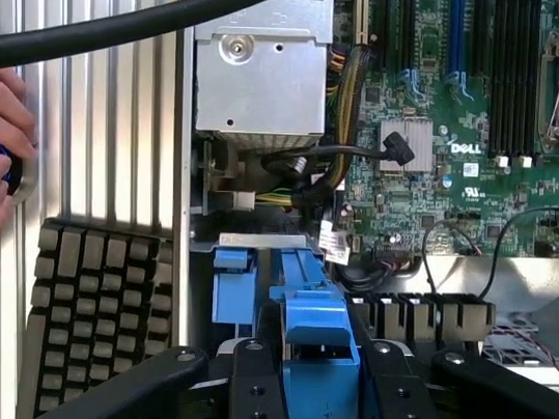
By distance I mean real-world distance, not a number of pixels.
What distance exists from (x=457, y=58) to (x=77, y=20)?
0.331 metres

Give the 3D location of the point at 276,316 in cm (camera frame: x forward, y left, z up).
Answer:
(13.6, 0.1, -3.6)

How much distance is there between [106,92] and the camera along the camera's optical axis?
1.176 feet

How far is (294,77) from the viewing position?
0.196 m

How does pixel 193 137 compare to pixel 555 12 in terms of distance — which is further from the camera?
pixel 555 12

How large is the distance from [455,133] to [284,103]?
21.5 centimetres

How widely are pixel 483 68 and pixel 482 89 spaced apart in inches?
0.68

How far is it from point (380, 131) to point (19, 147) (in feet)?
0.957

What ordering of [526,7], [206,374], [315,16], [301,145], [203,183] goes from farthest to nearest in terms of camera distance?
1. [526,7]
2. [301,145]
3. [203,183]
4. [315,16]
5. [206,374]

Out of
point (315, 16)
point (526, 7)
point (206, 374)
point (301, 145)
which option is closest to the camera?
point (206, 374)

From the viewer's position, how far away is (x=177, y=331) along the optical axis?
0.200m

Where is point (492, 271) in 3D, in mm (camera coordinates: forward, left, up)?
(342, -178, -52)

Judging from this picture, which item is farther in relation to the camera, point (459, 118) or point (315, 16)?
point (459, 118)

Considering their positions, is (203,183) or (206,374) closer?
(206,374)

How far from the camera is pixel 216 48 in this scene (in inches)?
7.62

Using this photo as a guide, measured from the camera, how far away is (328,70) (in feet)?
1.031

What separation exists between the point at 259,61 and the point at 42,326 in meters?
0.290

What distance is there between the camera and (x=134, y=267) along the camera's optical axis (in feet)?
1.098

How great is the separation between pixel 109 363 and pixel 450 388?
1.037 feet

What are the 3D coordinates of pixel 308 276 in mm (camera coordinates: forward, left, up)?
(163, -12, -27)

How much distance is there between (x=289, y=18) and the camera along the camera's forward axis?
19.3 centimetres

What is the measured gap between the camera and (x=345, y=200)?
0.351 m

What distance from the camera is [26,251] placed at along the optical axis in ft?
1.194
